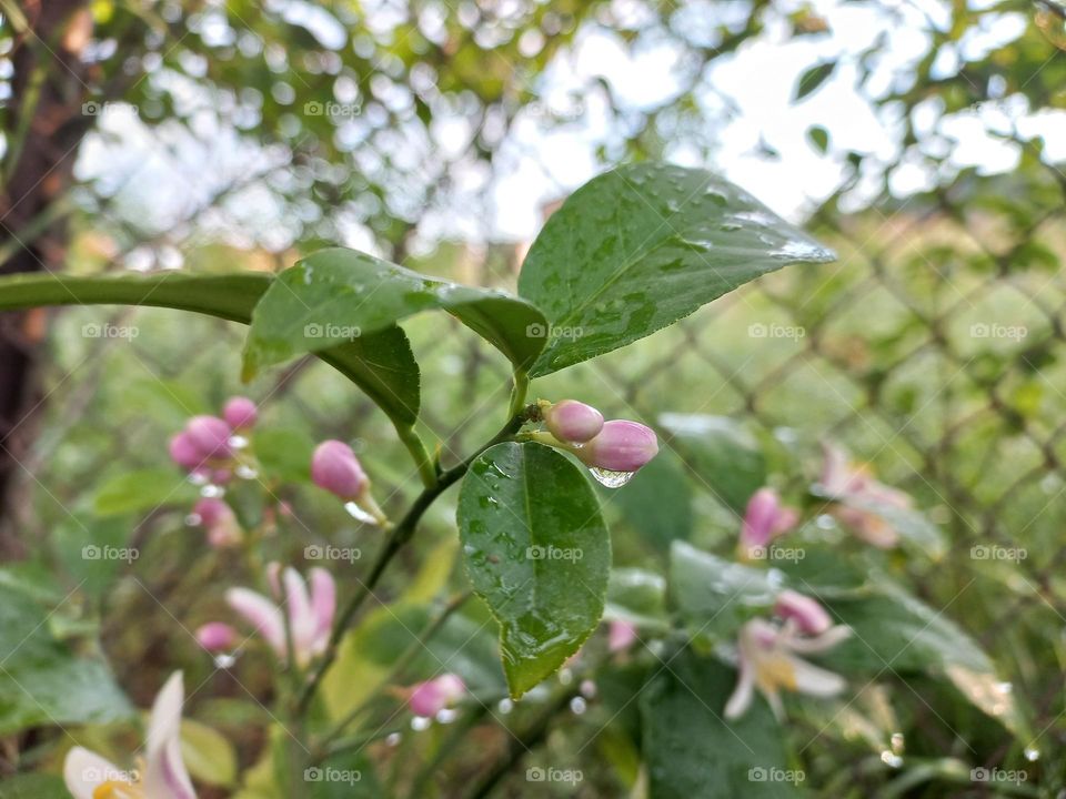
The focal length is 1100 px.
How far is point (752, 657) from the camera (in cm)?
34.1
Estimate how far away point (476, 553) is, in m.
0.194
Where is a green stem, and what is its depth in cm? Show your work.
Location: (408, 533)
Edge pixels: (298, 706), (528, 380)
Span in the image = sqrt((528 - 298)^2 + (706 - 380)^2) = 399 px
Physical span: about 8.3 cm
Depth = focal length * physical span / span in the image = 1100 * 8.3 / 399 = 22.9 cm
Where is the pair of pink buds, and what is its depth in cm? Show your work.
Location: (600, 436)
Edge pixels: (541, 413), (654, 456)
Span in the image = sqrt((654 - 541)^2 + (456 - 413)^2) = 121 px
Physical span: about 2.3 cm
Depth = focal length * physical span / span in the image = 1100 * 2.3 / 121 = 20.9 cm
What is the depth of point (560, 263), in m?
0.219
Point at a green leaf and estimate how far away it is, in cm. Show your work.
Location: (647, 256)
Edge pixels: (523, 296), (772, 214)
Span in the image = sqrt((772 - 523)^2 + (296 - 214)^2) = 262 px
Physical span: about 5.2 cm
Depth = focal length * physical span / span in the image = 1100 * 5.2 / 262 = 21.8 cm
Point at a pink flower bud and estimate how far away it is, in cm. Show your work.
Location: (620, 446)
Edge pixels: (576, 455), (657, 438)
Span in the image = sqrt((657 - 576)^2 + (455 - 438)^2) = 83 px
Physical span: about 1.6 cm
Depth = focal length * physical span / span in the image = 1100 * 1.6 / 83 = 21.2 cm
